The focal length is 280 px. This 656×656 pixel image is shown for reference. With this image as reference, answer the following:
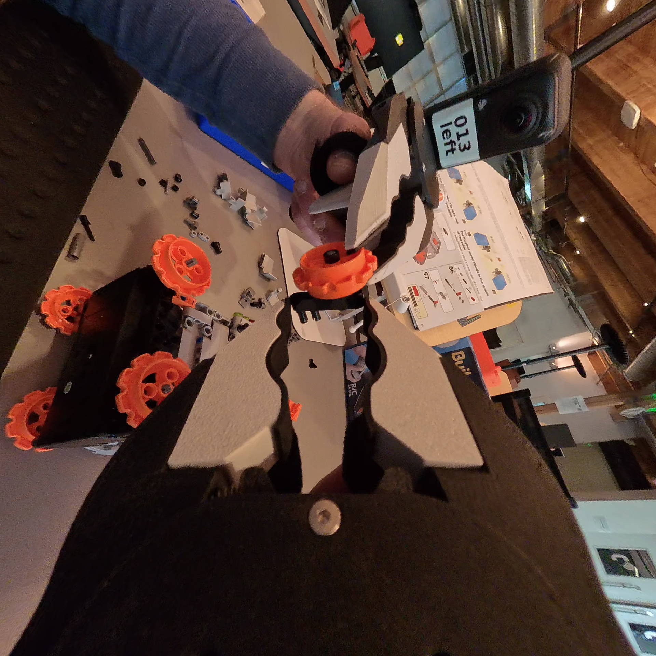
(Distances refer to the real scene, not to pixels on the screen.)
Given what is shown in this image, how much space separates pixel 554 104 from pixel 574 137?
20.825 feet

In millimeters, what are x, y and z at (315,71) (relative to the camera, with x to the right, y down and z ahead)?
(-60, -1236, 1329)

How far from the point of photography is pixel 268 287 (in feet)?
1.430

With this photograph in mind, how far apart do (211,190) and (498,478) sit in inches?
18.23

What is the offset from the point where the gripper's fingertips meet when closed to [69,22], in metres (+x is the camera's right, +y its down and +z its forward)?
(-0.264, -0.297, 0.128)

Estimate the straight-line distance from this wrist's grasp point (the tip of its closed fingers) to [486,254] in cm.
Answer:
42.6

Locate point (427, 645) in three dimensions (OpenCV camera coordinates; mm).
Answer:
(13, 43, 37)

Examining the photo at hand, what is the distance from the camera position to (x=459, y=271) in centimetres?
44.4

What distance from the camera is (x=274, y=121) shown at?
23.7 cm

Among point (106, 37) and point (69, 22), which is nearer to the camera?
point (106, 37)

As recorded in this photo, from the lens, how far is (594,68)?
3.383 m

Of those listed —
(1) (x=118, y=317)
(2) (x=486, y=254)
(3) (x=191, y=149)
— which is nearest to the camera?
(1) (x=118, y=317)

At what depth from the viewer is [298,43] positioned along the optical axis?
1.206m

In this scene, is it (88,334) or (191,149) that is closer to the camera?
(88,334)

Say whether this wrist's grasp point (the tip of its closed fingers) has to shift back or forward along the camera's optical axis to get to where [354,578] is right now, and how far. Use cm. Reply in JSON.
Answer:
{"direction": "back", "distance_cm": 11.0}

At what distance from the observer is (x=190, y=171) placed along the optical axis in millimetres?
379

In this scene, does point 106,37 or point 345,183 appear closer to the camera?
point 345,183

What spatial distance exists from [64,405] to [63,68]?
1.058 ft

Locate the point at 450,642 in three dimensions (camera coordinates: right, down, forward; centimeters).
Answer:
(1.7, 4.3, 3.7)

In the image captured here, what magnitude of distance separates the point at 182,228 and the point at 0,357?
0.716ft

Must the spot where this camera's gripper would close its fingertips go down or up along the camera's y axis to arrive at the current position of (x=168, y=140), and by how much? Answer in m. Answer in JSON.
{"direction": "up", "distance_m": 0.233}

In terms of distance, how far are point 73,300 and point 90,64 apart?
0.263 m

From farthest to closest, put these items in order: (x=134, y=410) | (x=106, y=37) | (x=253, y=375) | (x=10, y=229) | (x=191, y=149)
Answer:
(x=191, y=149), (x=106, y=37), (x=10, y=229), (x=134, y=410), (x=253, y=375)

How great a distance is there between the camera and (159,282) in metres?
0.176

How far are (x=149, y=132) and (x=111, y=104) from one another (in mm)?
53

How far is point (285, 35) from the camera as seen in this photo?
1086mm

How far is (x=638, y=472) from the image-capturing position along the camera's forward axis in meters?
4.937
